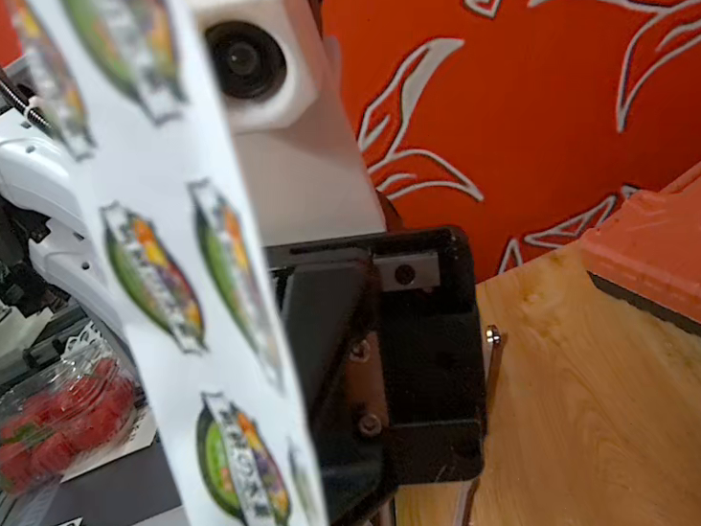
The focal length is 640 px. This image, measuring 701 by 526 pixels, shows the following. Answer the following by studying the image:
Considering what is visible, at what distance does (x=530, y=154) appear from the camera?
731mm

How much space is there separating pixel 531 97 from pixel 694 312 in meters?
0.299

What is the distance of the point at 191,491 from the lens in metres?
0.097

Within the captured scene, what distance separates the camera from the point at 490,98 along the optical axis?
70.4cm

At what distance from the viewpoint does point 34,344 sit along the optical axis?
1293 millimetres

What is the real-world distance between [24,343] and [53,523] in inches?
25.18

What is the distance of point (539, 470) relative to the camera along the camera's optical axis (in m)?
0.493

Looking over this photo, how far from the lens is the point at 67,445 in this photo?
83.0 centimetres

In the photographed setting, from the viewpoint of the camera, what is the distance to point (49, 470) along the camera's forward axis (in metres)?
0.831

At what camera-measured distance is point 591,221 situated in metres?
0.767

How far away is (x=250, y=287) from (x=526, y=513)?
0.455m

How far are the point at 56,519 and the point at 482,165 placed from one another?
2.101 feet

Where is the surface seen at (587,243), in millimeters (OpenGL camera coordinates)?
(217, 17, -600)

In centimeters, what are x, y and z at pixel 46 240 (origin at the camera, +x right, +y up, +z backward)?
(-21.2, 1.5, -44.2)

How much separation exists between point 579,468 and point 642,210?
23.9 cm

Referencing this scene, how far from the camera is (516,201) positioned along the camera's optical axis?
0.755 meters

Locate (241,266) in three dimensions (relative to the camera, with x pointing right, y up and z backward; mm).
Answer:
(-12, 0, -68)
